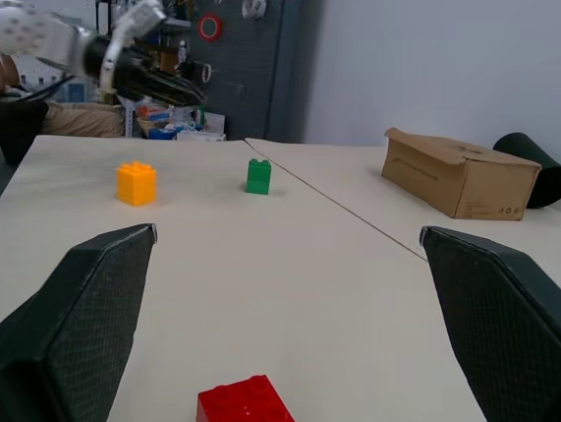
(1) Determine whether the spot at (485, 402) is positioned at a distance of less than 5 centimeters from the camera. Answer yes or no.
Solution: No
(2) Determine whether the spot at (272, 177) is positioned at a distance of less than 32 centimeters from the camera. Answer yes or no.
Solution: No
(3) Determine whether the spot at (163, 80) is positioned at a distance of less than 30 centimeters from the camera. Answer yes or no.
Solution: No
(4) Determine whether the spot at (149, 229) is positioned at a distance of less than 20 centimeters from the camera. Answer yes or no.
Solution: Yes
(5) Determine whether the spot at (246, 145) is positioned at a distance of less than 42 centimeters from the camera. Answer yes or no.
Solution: No
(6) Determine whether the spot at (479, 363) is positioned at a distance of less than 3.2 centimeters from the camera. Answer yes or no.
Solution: No
